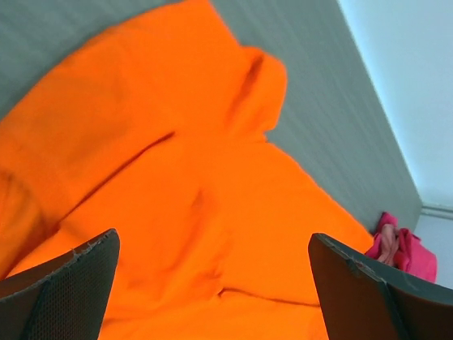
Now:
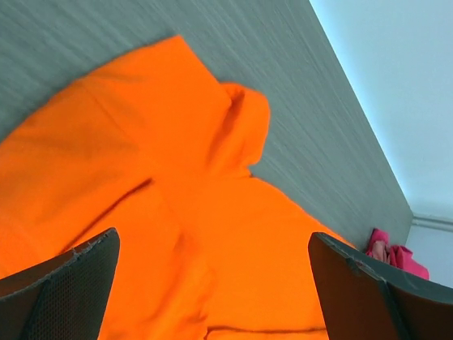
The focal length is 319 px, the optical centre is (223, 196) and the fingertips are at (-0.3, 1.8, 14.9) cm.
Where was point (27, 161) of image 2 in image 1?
[61, 100]
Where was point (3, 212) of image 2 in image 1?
[39, 146]
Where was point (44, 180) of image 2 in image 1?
[76, 120]
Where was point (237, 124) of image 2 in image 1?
[255, 88]
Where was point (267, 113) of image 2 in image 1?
[284, 81]
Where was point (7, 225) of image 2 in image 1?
[43, 160]
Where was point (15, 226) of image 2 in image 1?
[50, 162]
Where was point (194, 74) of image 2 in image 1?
[217, 34]
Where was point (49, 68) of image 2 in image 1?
[85, 15]
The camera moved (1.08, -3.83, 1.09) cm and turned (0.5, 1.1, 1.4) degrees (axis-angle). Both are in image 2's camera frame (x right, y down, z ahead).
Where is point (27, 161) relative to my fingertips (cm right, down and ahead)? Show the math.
Same point in image 1: (61, 100)
Lens distortion: small
Corrected for the turn = (61, 100) rotated by (-0.5, -1.1, -1.4) degrees = (51, 106)
Shift in y = 106 - 161 = -55 px
Pixels from centre = 106 - 196 = -90 px
Depth = (focal length * move down - pixels from centre * move ahead) / shift = (319 * (-3.83) - (-90) * 1.09) / (-55) = (-1221.77 - (-98.1)) / (-55) = -1123.67 / (-55) = 20.4 cm
Right of the camera ≈ -12.7 cm
Down from the camera ≈ -2.3 cm
From the fingertips = (right, down, depth) - fingertips = (-12.7, -2.3, 20.4) - (-0.3, 1.8, 14.9) = (-12.4, -4.1, 5.5) cm
Would the fingertips close on that exact spot? no
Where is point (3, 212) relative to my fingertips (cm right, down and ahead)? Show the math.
Same point in image 1: (39, 146)
Lens distortion: small
Corrected for the turn = (39, 146) rotated by (-0.5, -1.1, -1.4) degrees = (30, 153)
Shift in y = 153 - 212 = -59 px
Pixels from centre = 153 - 196 = -43 px
Depth = (focal length * move down - pixels from centre * move ahead) / shift = (319 * (-3.83) - (-43) * 1.09) / (-59) = (-1221.77 - (-46.87)) / (-59) = -1174.9 / (-59) = 19.9 cm
Right of the camera = (x - centre x) * depth / focal length = (3 - 223) * 19.9 / 319 = -13.7 cm
Down from the camera = (y - centre y) * depth / focal length = (212 - 196) * 19.9 / 319 = 1.0 cm
From the fingertips = (right, down, depth) - fingertips = (-13.7, 1.0, 19.9) - (-0.3, 1.8, 14.9) = (-13.4, -0.8, 5.0) cm
Would the fingertips close on that exact spot? no
